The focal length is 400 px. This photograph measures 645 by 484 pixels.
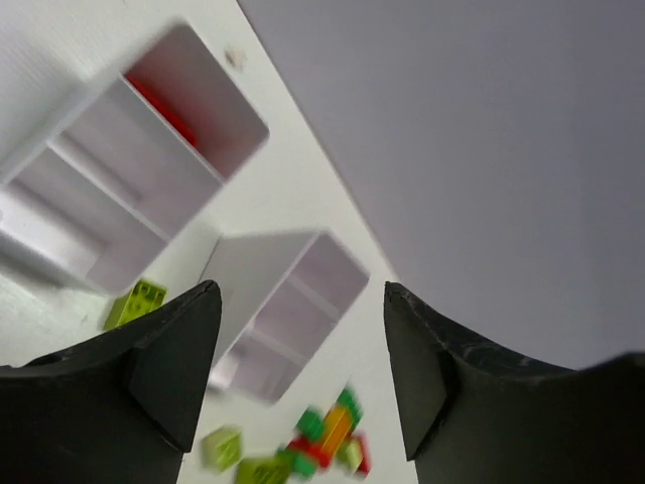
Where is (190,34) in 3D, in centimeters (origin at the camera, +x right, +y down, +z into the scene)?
(-7.5, -12.7, 23.6)

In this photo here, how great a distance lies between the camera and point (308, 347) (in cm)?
38.9

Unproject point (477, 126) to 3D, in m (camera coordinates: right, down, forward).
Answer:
(0.183, -0.134, 0.443)

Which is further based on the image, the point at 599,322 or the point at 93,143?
the point at 599,322

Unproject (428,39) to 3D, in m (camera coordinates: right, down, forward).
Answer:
(0.113, -0.205, 0.391)

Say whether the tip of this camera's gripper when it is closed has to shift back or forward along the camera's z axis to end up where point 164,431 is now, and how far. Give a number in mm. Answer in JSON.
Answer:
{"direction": "back", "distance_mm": 53}

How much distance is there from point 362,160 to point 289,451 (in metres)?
0.39

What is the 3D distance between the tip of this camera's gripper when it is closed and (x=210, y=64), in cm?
17.8

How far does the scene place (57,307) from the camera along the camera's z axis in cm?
29.5

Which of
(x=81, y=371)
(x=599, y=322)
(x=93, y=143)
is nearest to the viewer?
(x=81, y=371)

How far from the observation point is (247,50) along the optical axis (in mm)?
449

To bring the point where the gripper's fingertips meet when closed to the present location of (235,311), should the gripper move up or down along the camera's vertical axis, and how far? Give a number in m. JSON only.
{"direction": "down", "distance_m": 0.039}

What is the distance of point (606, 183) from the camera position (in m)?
0.43

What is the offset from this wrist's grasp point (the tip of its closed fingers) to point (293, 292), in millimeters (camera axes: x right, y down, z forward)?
(-14, 26, 209)

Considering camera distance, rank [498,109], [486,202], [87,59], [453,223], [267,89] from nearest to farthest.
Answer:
[87,59], [498,109], [267,89], [486,202], [453,223]

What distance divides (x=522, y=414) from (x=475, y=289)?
0.68m

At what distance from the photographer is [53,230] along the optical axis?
0.29 m

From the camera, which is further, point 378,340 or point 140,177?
point 378,340

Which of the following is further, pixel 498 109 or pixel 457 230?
pixel 457 230

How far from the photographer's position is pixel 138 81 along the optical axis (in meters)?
0.28

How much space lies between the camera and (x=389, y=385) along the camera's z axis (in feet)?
2.33

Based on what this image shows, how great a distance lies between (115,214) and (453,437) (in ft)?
0.82

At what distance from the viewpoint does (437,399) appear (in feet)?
0.27

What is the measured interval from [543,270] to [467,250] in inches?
4.36

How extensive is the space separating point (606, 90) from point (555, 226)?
191mm

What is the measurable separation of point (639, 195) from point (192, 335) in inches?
19.95

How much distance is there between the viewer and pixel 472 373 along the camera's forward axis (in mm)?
66
